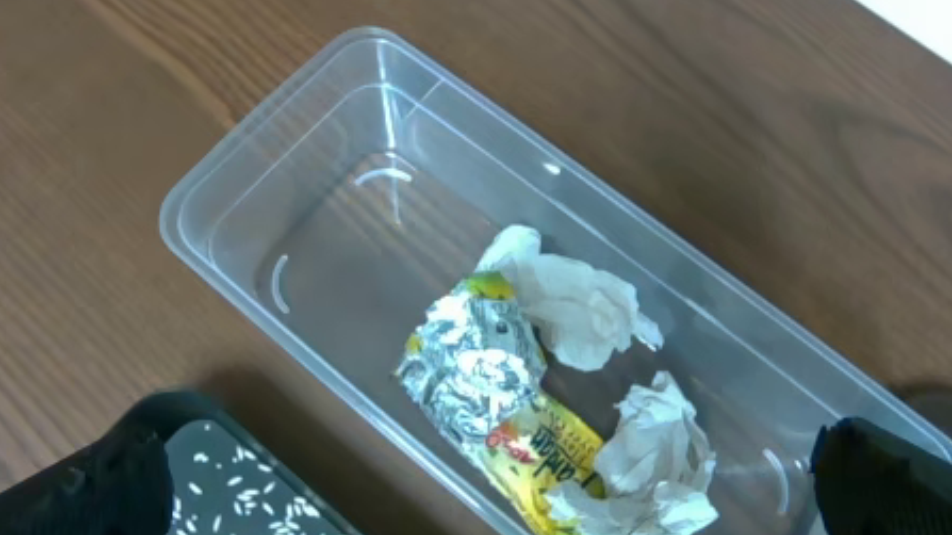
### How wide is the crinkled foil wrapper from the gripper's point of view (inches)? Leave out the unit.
2.6

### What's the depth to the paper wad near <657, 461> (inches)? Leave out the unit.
12.5

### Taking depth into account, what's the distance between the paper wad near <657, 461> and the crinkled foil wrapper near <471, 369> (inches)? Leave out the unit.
3.8

